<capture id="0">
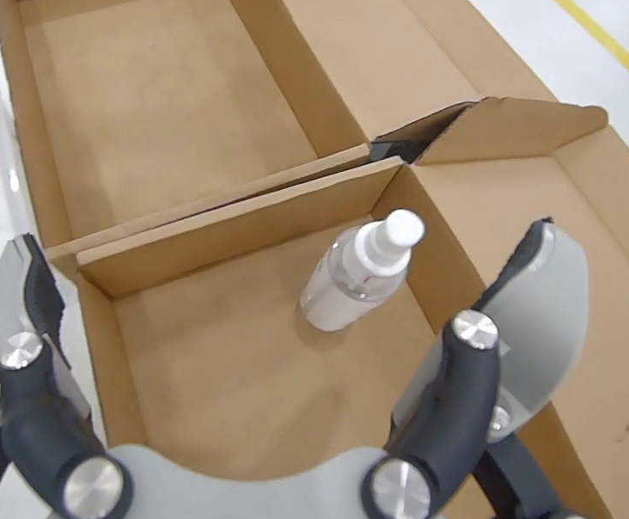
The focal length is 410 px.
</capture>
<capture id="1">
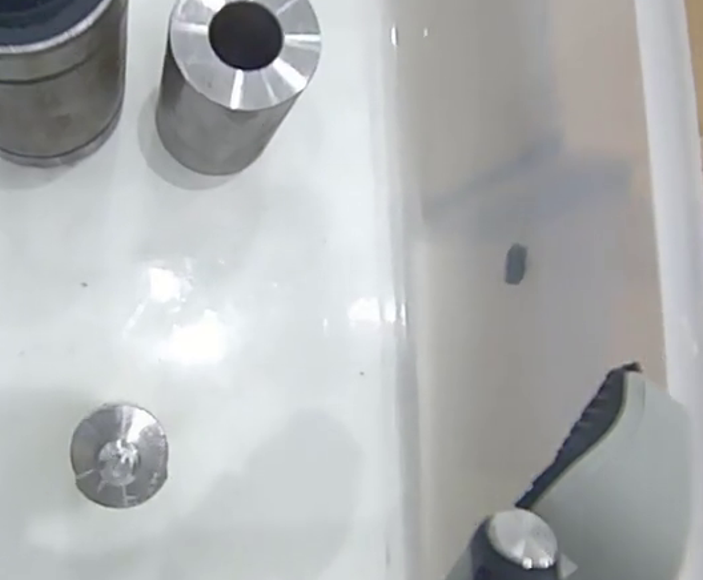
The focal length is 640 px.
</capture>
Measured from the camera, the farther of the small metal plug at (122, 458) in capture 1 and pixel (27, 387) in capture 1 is pixel (27, 387) in capture 1.
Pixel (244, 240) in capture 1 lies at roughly 207 millimeters from the camera.
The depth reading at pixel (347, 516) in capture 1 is 208 millimeters.
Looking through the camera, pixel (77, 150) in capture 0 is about 303 millimeters away.
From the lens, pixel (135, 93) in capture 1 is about 201 millimeters away.
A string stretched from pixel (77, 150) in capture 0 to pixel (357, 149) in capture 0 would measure 222 millimeters.
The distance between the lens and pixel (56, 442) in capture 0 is 68 millimeters.
